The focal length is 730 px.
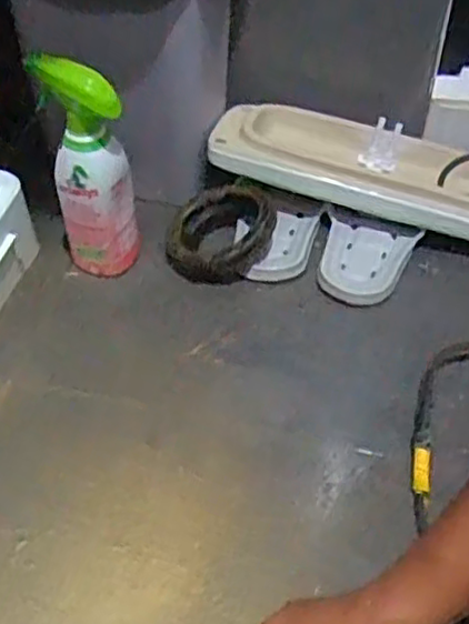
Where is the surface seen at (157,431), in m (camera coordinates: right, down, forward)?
(-0.069, 0.107, 0.656)

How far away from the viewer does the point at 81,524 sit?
600mm

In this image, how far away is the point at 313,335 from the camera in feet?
2.422

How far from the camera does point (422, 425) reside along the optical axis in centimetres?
65.8

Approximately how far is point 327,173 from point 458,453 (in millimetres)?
321

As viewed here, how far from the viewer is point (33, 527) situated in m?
0.597

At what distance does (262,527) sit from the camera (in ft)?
1.985

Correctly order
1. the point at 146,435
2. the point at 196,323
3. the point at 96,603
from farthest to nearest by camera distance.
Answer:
1. the point at 196,323
2. the point at 146,435
3. the point at 96,603

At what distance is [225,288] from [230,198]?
11.7 centimetres

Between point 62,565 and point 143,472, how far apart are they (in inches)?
3.98

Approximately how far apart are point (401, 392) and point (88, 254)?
0.349 metres

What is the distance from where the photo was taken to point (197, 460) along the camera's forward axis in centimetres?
64.1

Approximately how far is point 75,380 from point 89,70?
27.8 centimetres

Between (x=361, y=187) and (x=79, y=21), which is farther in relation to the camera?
(x=361, y=187)

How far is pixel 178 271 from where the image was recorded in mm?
788

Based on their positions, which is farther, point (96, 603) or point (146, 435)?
point (146, 435)

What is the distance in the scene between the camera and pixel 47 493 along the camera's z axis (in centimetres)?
61.6

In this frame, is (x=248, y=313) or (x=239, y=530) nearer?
(x=239, y=530)

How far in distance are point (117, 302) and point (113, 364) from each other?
81mm

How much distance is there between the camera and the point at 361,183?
775mm

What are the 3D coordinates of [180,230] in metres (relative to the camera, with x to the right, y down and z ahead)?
(-0.058, -0.088, 0.795)

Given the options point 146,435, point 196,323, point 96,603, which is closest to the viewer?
point 96,603

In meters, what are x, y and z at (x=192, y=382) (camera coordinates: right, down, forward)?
(-0.039, 0.067, 0.691)
